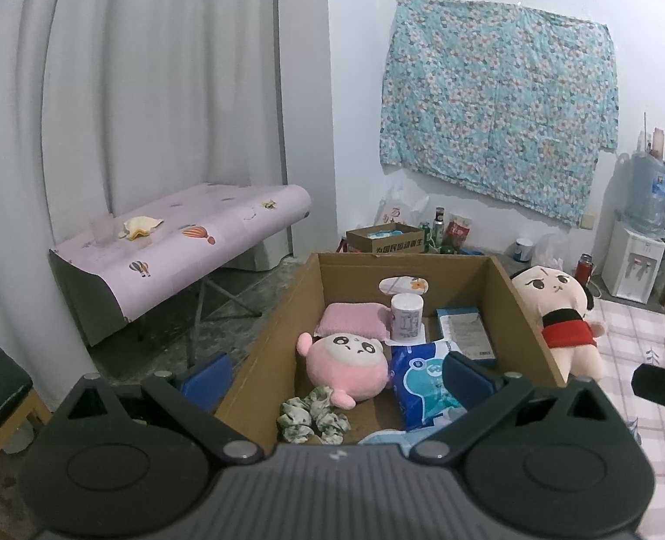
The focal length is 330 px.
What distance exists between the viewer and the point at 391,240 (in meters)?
1.417

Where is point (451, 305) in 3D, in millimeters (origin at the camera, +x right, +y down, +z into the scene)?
(194, 58, 502)

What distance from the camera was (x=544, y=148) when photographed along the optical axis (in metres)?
1.323

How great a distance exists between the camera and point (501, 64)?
1258mm

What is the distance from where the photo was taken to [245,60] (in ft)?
3.814

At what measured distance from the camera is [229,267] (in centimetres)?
163.5

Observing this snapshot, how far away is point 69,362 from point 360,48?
69.94 inches

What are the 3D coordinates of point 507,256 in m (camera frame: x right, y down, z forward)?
(0.980, -0.080, 1.633)

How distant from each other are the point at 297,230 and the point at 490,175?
1.066 metres

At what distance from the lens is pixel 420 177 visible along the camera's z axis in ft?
5.729

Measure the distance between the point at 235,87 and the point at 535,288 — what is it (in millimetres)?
1346

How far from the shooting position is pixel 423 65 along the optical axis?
1.460m

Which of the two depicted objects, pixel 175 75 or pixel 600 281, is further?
pixel 600 281

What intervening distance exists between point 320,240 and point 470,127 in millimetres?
1002

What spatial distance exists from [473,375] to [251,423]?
22.6cm

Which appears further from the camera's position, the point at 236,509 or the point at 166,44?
the point at 166,44

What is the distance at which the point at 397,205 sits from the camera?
66.18 inches

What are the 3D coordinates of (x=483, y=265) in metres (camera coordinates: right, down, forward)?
(0.237, -0.008, 0.472)

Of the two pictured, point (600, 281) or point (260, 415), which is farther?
point (600, 281)

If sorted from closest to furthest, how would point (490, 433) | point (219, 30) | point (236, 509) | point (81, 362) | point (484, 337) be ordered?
point (236, 509) → point (490, 433) → point (484, 337) → point (81, 362) → point (219, 30)

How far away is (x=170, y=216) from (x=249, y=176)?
0.523m

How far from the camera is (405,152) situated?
1727 mm

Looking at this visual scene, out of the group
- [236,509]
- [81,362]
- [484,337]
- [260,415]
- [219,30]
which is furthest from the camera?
[219,30]
